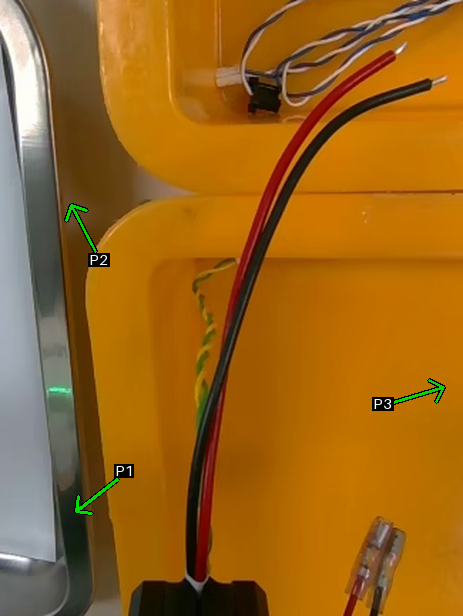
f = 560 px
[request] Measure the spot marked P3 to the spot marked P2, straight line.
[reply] Roughly 15.2 cm in a straight line.
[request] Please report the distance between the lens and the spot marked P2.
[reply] The camera is 20.3 cm from the spot marked P2.
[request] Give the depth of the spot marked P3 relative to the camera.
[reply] About 21.1 cm from the camera.
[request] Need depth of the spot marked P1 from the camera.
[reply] 20.7 cm or so.
